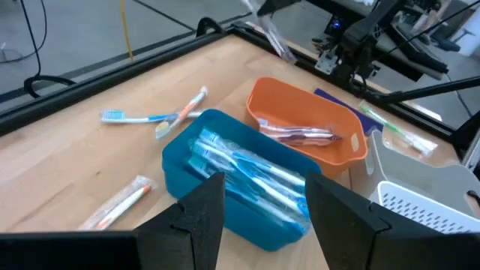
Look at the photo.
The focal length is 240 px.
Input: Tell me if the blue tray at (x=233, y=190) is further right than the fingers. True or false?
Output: False.
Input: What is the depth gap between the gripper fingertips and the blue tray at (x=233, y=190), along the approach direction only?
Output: 6.3 in.
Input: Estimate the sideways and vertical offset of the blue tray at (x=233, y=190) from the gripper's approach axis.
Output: Left: 0.8 in, down: 4.2 in.
